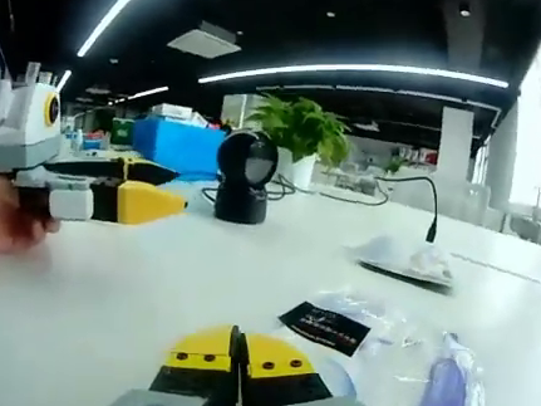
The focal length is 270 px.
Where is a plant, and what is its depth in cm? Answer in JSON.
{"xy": [299, 126], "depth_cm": 81.5}
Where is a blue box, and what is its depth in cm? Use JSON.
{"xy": [181, 147], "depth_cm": 65.5}
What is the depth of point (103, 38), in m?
3.570
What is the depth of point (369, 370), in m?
0.117
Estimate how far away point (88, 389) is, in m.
0.080
